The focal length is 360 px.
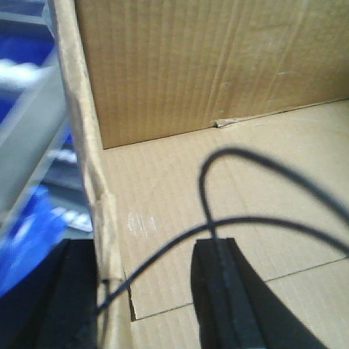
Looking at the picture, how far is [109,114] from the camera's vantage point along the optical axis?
0.304 m

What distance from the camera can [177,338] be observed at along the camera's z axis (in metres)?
0.263

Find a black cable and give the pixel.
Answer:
(263, 164)

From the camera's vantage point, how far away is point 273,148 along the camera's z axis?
353 mm

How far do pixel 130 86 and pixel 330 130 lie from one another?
21.4cm

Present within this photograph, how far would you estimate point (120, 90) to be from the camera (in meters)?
0.287

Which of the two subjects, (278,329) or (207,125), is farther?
(207,125)

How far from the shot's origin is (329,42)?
0.315m

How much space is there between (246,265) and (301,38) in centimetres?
26.2

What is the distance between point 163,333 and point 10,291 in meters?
0.206

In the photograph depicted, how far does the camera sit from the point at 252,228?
0.304 m

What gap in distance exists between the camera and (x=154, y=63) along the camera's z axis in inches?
10.78

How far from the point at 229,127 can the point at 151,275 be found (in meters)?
0.165

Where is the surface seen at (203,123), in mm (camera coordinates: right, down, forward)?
(29, -50, 350)

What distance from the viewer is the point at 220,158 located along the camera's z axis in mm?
343

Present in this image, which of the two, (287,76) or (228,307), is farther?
(287,76)

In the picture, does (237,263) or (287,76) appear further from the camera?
(287,76)

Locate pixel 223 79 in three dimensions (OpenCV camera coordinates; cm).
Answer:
(4.2, -8.3, 31.4)
